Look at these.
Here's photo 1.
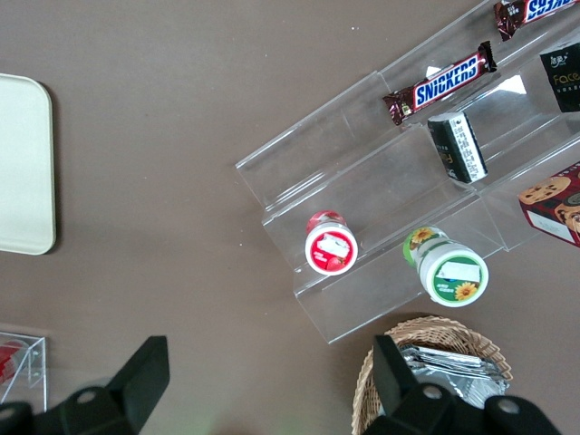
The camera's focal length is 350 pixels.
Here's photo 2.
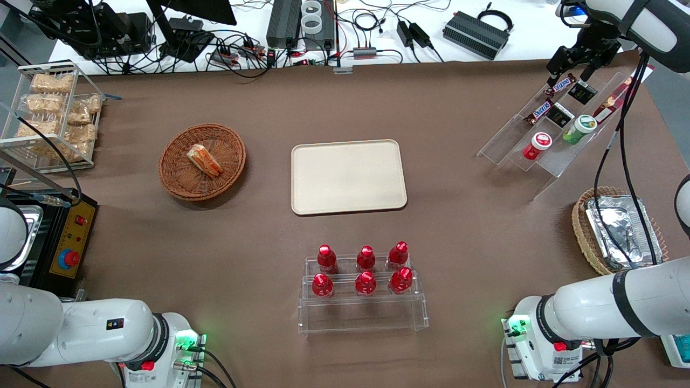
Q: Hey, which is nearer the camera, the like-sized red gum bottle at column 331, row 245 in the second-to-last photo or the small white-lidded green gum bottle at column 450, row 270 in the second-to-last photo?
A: small white-lidded green gum bottle
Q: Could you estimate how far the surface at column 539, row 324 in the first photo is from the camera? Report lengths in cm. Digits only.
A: 56.1
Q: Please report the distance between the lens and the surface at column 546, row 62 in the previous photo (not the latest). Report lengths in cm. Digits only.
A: 37.5
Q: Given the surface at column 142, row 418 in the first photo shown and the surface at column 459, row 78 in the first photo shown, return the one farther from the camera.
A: surface at column 459, row 78 in the first photo shown
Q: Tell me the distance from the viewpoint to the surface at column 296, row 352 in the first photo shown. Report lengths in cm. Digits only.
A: 58.7
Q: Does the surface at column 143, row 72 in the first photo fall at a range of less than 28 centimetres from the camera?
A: No.
